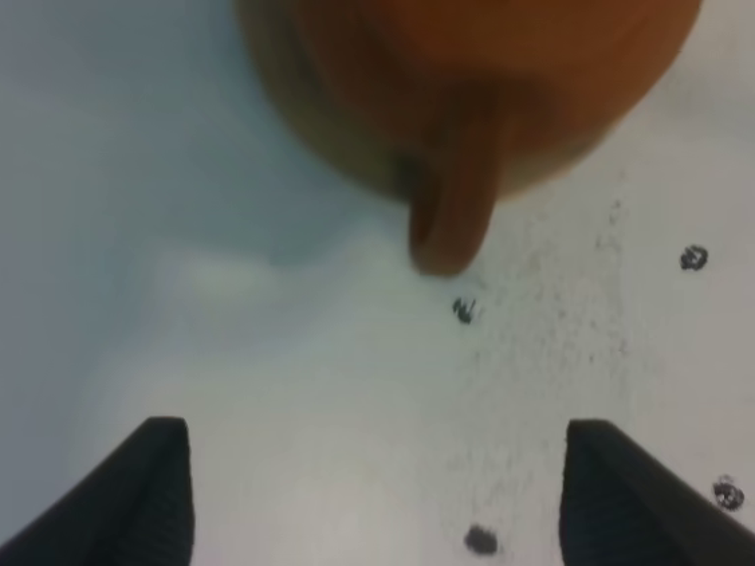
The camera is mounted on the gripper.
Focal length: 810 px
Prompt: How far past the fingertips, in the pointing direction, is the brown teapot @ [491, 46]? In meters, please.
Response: Approximately 0.050 meters.

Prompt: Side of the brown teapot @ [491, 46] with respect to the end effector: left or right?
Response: Right.

